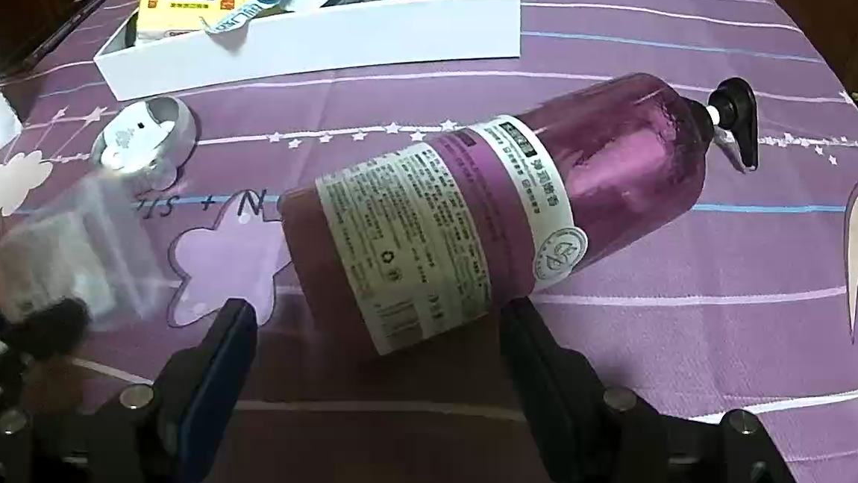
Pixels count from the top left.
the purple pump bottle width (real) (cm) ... 5.1
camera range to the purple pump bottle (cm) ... 11.2
